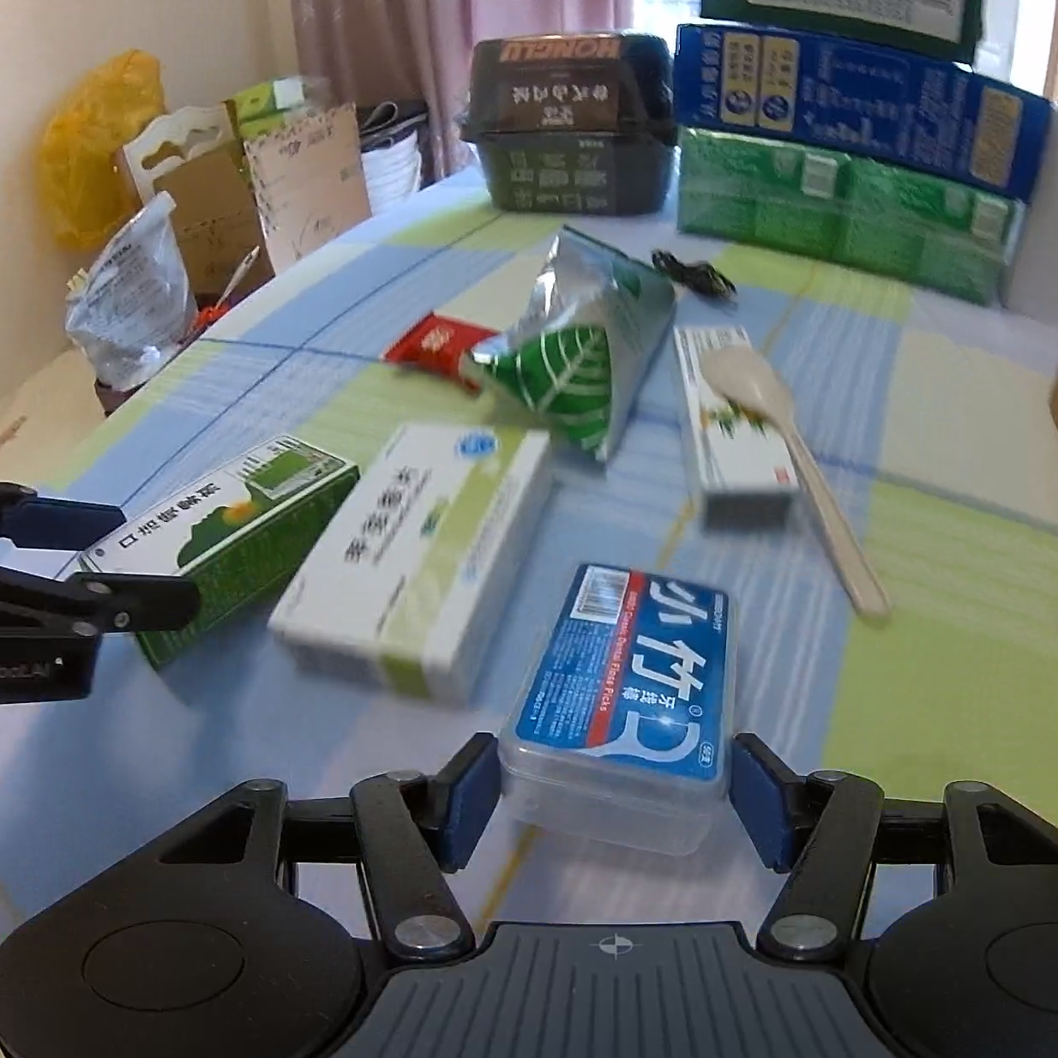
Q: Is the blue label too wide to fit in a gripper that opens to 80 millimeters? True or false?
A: false
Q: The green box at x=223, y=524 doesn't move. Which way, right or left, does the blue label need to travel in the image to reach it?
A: left
